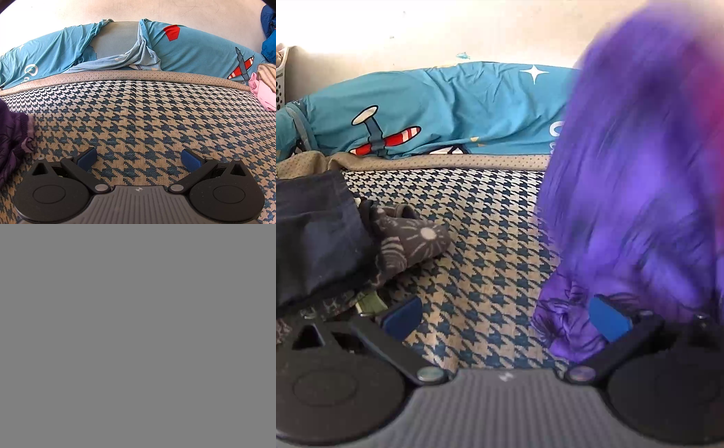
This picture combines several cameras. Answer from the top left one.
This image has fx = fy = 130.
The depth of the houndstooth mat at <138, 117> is 20.2cm.
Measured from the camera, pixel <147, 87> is 28.3cm away.
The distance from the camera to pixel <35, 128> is 17.5cm.
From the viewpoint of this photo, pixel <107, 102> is 23.1cm away.
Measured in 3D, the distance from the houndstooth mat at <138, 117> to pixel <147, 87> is 10.8cm.
